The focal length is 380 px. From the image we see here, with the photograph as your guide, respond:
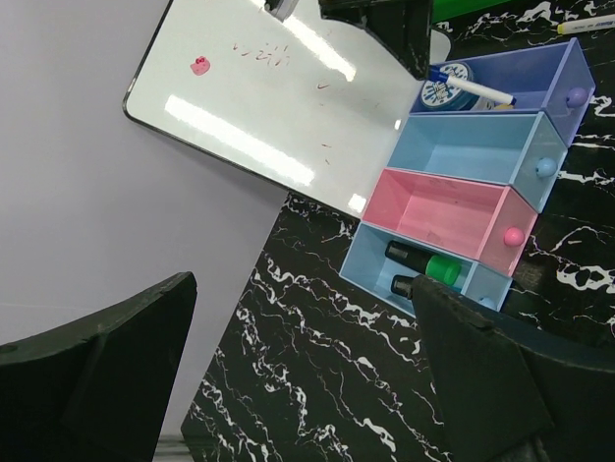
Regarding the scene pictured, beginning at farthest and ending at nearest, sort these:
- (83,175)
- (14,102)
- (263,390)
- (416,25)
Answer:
(263,390) → (83,175) → (14,102) → (416,25)

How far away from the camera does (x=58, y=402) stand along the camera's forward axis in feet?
0.226

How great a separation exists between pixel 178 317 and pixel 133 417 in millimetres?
38

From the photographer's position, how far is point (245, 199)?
2.362 ft

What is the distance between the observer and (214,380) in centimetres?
73.2

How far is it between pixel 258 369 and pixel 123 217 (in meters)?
0.334

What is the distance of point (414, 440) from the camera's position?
16.21 inches

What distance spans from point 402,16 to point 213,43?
12.89 inches

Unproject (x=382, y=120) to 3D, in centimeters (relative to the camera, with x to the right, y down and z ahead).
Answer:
(10.6, -15.6, 54.0)

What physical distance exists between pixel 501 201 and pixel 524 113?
0.309 feet

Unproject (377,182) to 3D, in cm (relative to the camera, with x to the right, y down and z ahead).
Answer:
(8.8, -6.1, 48.1)

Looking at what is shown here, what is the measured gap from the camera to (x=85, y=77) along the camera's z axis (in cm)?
53.9

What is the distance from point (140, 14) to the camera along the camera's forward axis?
21.88 inches

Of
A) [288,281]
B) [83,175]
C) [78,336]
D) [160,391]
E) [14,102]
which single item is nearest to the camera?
[78,336]

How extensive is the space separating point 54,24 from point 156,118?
6.60 inches

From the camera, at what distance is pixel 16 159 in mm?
518

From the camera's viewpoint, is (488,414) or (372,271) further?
(372,271)

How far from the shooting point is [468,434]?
0.099 meters

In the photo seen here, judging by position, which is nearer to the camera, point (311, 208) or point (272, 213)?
point (311, 208)

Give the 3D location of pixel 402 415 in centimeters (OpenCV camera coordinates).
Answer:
(10.8, 20.9, 43.1)

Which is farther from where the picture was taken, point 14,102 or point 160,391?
point 14,102

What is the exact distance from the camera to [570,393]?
0.062 metres

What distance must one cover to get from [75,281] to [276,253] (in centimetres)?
33.4
